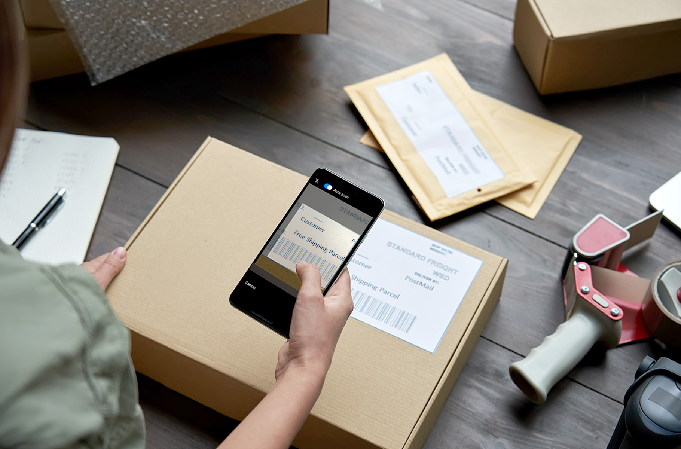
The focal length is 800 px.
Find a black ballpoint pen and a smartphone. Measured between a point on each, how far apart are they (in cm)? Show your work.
Black ballpoint pen: at (41, 219), depth ≈ 91.4 cm
Smartphone: at (308, 242), depth ≈ 75.5 cm
Gap across the image ≈ 31.4 cm
Depth gap = 91.4 - 75.5 = 15.9 cm
Straight-line distance = √(gap across the image² + depth gap²) = √(31.4² + 15.9²) = 35.2 cm
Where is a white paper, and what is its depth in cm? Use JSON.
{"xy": [408, 284], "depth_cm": 81.9}
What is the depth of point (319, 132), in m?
1.035
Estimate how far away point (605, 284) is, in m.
0.869
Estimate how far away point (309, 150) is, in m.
1.019
